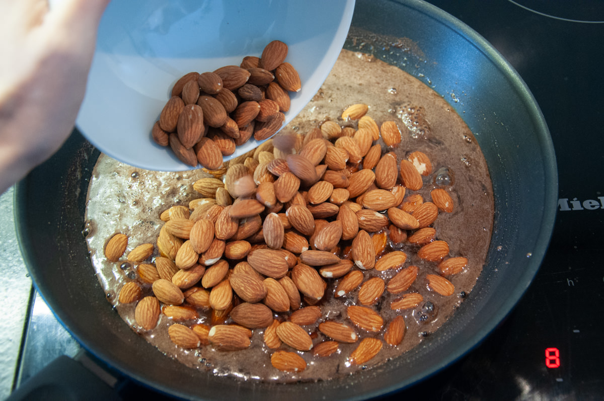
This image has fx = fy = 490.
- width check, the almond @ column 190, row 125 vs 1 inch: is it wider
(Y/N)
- N
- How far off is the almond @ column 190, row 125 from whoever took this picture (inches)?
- I'd estimate 9.8 inches.
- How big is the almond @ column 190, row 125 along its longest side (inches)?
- About 0.9 inches, I think.
